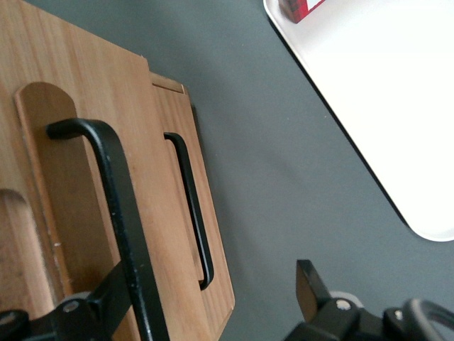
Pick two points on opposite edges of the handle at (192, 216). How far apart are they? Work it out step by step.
Physical size ≈ 15.8 cm
Endpoints: (173, 133), (209, 283)
Apparent size = √((209 - 173)² + (283 - 133)²) = 154 px
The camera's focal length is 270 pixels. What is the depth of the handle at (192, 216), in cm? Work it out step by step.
Distance = focal length · physical size / apparent size = 270 · 15.8 / 154 = 27.7 cm
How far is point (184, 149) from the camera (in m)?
0.279
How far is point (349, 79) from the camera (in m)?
0.333
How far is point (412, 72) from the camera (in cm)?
31.2
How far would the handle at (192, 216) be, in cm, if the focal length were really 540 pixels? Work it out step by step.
Distance = focal length · physical size / apparent size = 540 · 15.8 / 154 = 55.4 cm
